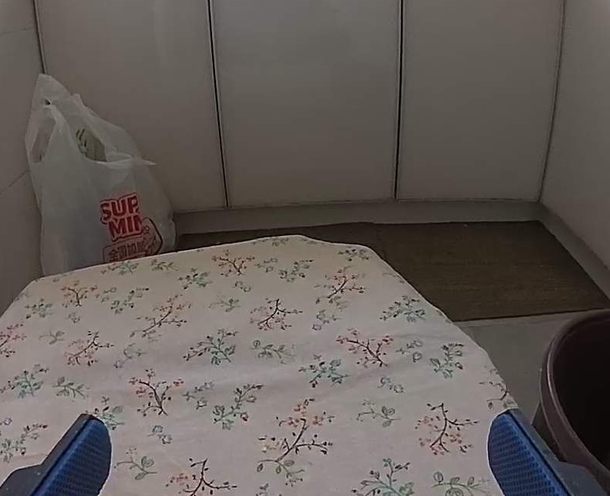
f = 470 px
Please tell me whether the spot at x=280, y=174 or the spot at x=384, y=11 is farther from the camera. Return JSON.
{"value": "spot at x=280, y=174"}
Depth to the spot at x=30, y=334, please. I need it in inches. Return JSON.
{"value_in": 19}
depth of the spot at x=91, y=368
I need it in inches. Return JSON.
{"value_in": 17}
Which is closer: the spot at x=164, y=225, the spot at x=392, y=357? Return JSON.
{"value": "spot at x=392, y=357"}
Camera distance of the spot at x=369, y=18? I need it in inches. Return JSON.
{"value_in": 36}
Checking: how far is the spot at x=280, y=174 from the spot at x=384, y=11? I need it in inches. Return JSON.
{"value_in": 18}
Taking depth into account, what's the distance between the spot at x=164, y=225 and the spot at x=30, y=334? I need it in inches. Return JSON.
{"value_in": 23}
